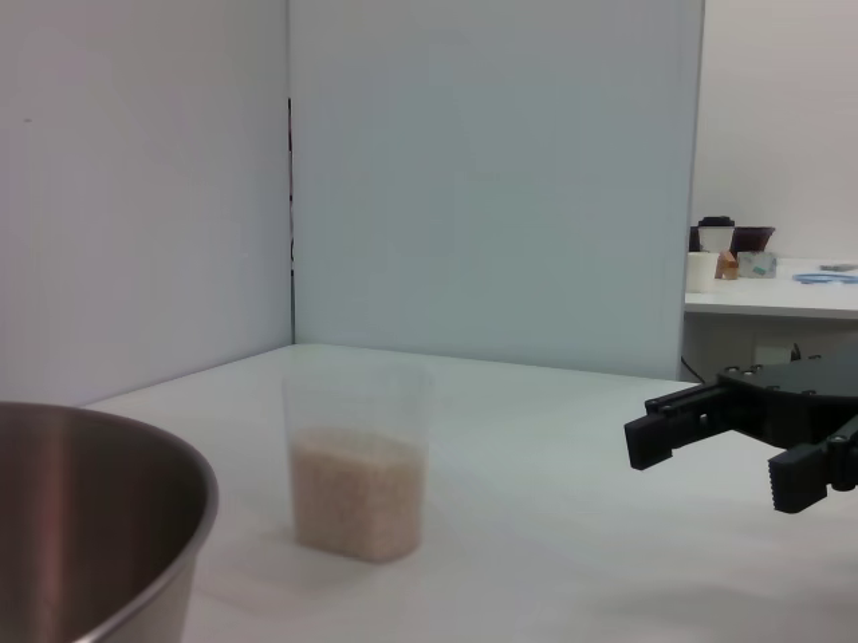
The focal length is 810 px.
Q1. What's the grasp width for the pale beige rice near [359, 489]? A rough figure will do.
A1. I'd estimate 6 cm.

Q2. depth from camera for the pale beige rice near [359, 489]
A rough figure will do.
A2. Around 36 cm.

